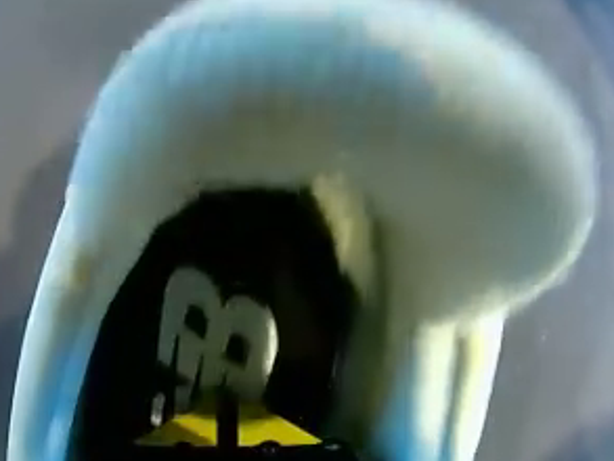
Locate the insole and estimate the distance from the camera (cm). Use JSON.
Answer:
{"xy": [214, 334], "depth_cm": 9.8}

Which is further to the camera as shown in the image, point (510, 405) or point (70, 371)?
point (510, 405)

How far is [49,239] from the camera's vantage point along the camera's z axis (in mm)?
124

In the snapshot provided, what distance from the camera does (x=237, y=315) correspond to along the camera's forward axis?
0.10 m

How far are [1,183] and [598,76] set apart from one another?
0.29m

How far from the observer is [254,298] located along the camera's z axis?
10.0 centimetres

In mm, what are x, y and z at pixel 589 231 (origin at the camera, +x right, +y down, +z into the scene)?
(142, 1, 188)

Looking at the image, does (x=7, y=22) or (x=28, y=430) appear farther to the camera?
(x=7, y=22)

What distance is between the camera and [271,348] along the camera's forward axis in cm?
10.0

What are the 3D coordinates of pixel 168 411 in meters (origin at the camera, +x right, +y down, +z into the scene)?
(-0.033, 0.045, 0.099)

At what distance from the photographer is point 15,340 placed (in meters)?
0.12

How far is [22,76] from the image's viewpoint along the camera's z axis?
123 millimetres

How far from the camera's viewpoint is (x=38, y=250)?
122 millimetres

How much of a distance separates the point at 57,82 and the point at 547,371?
9.15 inches

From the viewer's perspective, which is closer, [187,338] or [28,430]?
[28,430]

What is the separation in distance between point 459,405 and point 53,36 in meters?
0.16

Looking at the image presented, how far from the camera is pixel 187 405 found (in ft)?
0.33
